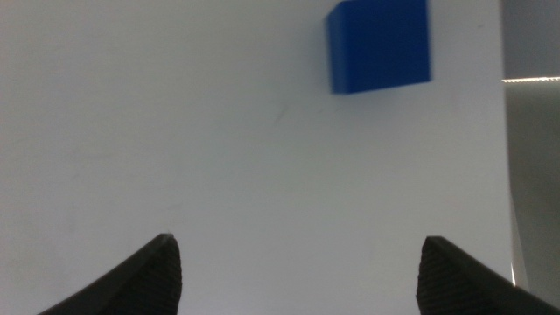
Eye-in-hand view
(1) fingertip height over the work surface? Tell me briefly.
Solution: The drop is 6.5 inches.
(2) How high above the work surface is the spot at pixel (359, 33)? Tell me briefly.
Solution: It's 2.1 inches up.
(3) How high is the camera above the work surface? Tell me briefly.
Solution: The camera is at 10.8 inches.
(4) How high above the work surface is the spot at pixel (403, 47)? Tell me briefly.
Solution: It's 2.2 inches up.
